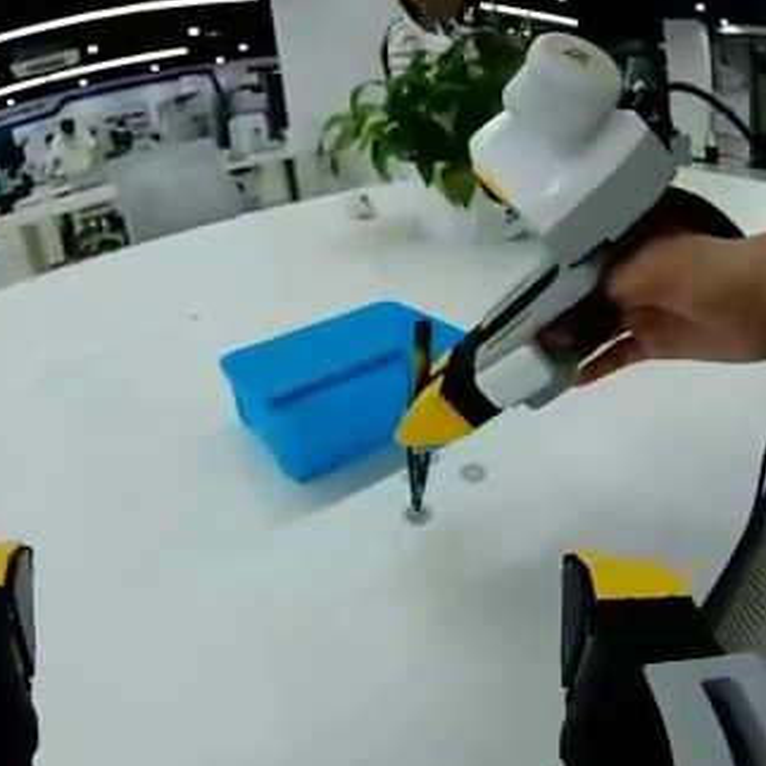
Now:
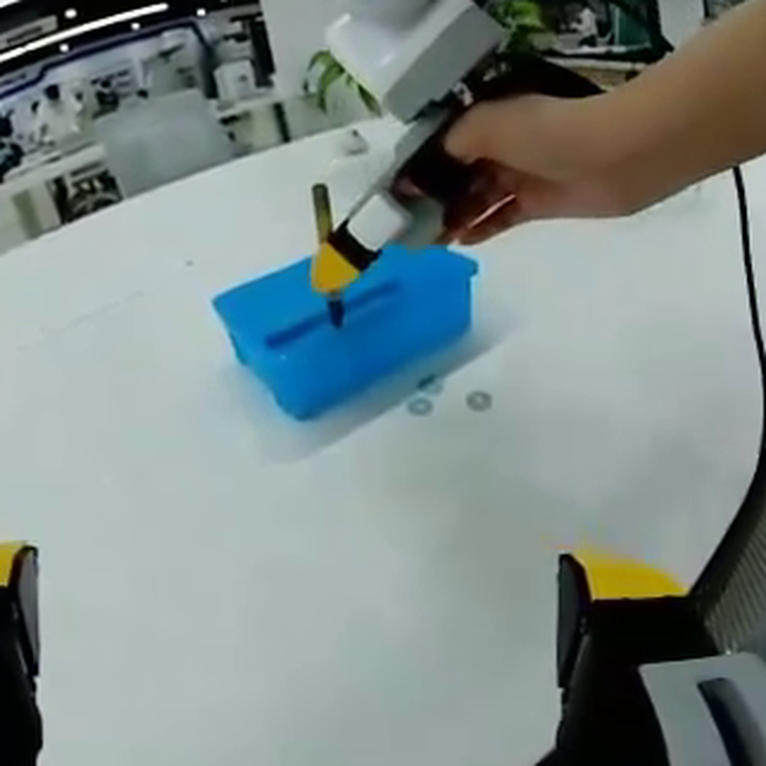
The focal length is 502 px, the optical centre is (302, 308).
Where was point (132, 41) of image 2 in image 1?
[149, 83]
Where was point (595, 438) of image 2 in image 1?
[587, 512]
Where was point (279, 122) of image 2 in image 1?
[288, 178]
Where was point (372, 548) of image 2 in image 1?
[366, 608]
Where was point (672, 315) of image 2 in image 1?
[666, 392]
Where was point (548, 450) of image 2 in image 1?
[540, 522]
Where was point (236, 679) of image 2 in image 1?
[227, 725]
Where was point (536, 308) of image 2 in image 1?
hidden
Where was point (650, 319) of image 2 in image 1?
[645, 397]
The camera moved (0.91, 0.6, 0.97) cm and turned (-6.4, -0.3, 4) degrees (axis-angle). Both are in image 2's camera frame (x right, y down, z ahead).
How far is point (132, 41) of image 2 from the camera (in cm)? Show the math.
Same point in image 1: (149, 83)
Lens distortion: too large to triangulate
Depth by eye ≈ 444.6 cm
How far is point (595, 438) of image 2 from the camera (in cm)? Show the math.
Same point in image 1: (587, 512)
Lens distortion: too large to triangulate
Depth by eye ≈ 24.5 cm
